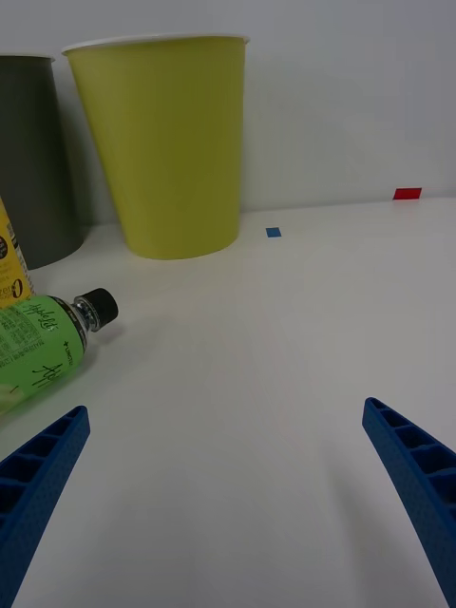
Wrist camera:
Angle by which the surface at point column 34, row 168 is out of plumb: 5 degrees
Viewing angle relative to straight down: 59 degrees
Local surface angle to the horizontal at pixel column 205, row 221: 84 degrees
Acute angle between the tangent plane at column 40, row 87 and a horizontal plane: 80 degrees
